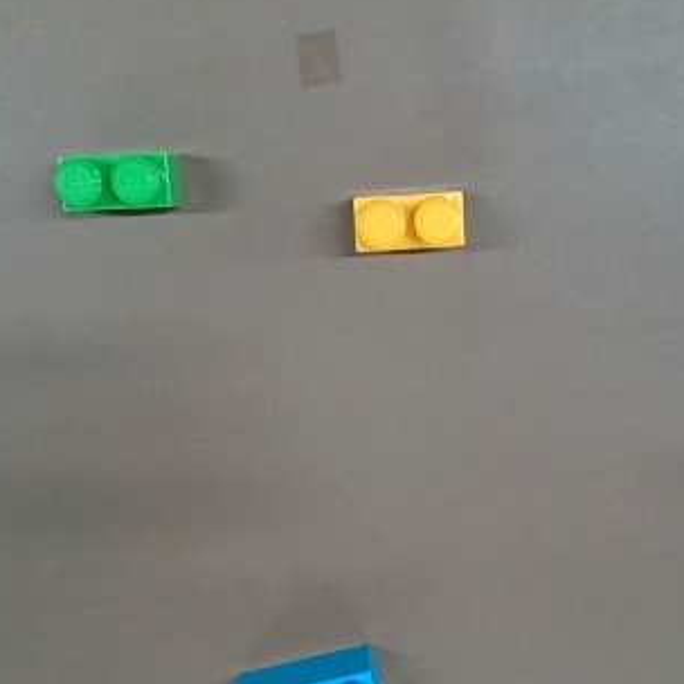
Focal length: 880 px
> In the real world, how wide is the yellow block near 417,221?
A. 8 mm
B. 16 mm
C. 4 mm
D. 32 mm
D.
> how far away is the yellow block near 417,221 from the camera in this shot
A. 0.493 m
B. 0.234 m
A.
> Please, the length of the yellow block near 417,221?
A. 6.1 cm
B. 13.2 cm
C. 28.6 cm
A.
